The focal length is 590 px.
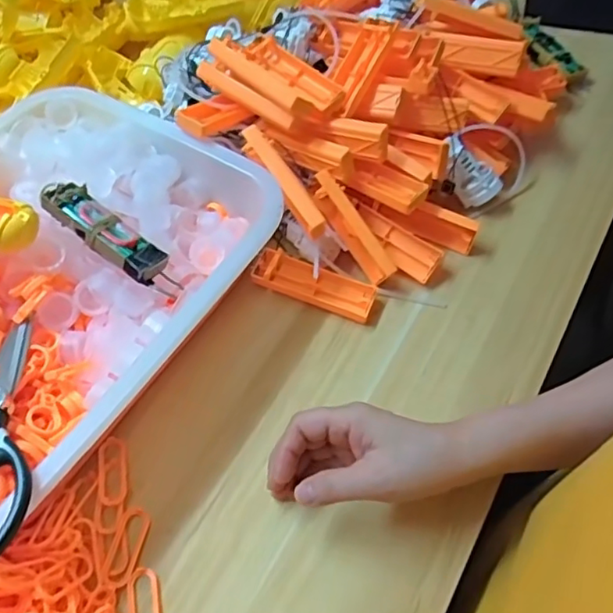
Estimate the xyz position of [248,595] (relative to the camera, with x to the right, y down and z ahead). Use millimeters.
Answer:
(-40, 198, 410)

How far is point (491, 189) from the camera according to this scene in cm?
55.5

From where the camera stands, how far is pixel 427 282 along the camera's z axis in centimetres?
53.3

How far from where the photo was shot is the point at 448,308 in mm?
529

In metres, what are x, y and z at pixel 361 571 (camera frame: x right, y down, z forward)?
(0.038, 0.185, 0.421)

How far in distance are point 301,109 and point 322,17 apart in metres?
0.148

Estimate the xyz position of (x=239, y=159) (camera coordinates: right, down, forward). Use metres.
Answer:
(-0.058, -0.127, 0.508)

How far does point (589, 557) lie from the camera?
0.998ft

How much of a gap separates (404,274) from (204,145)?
0.210 meters

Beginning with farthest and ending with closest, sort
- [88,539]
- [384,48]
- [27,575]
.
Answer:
[384,48] → [88,539] → [27,575]

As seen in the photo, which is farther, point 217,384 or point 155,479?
point 217,384

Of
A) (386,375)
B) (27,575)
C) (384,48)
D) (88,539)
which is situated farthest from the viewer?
(384,48)

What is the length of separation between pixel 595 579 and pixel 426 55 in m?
0.459

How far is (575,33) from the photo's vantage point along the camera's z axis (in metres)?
0.693

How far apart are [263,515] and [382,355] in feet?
0.539

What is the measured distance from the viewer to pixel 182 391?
1.645 ft

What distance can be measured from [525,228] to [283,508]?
0.345m

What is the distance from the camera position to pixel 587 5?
2.527 feet

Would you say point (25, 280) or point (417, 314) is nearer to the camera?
point (25, 280)

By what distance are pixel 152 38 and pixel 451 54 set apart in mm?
347

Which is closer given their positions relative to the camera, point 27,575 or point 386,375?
point 27,575

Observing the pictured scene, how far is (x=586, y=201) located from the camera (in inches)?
23.38

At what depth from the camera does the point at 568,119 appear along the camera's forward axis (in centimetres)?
64.4
